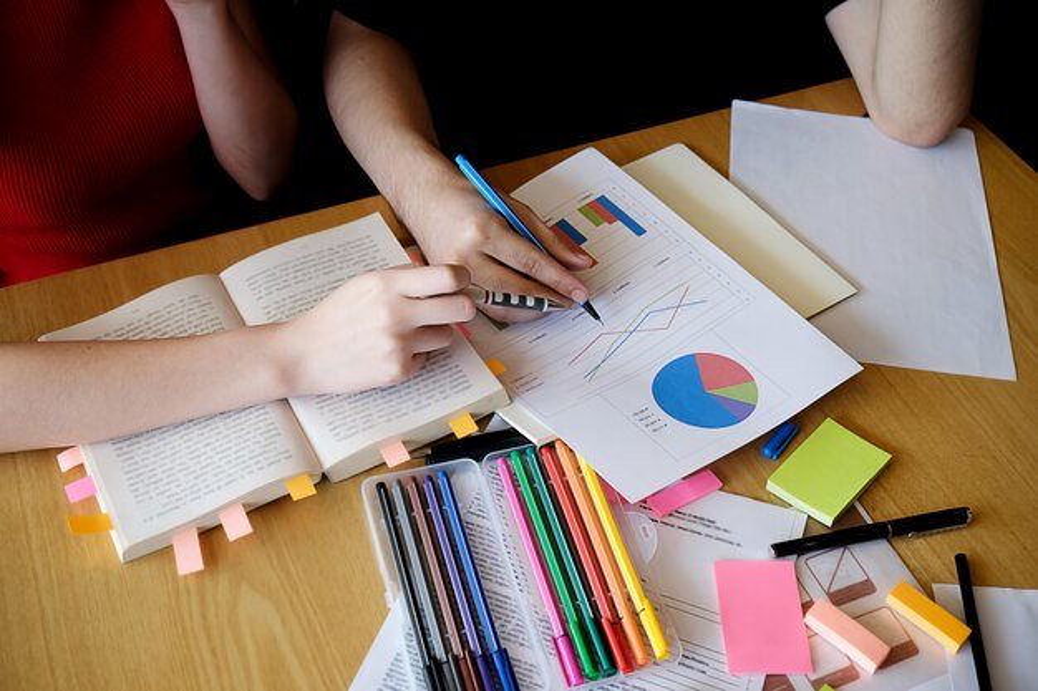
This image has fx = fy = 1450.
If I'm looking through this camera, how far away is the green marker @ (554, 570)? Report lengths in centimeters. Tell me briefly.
Along the camera's viewing axis, the green marker @ (554, 570) is 100.1 centimeters out.
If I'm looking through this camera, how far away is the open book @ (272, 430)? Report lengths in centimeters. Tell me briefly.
Along the camera's viewing axis, the open book @ (272, 430) is 105.4 centimeters out.
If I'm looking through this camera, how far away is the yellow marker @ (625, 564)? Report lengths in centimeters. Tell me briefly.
Along the camera's viewing axis, the yellow marker @ (625, 564) is 99.7 centimeters out.
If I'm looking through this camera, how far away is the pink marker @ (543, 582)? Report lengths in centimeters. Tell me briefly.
Along the camera's viewing axis, the pink marker @ (543, 582) is 99.6 centimeters out.
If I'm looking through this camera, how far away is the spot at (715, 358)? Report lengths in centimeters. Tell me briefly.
Along the camera's viewing axis, the spot at (715, 358) is 110.3 centimeters out.
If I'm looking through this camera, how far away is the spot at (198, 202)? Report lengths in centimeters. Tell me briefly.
Along the camera's viewing axis, the spot at (198, 202) is 143.8 centimeters out.
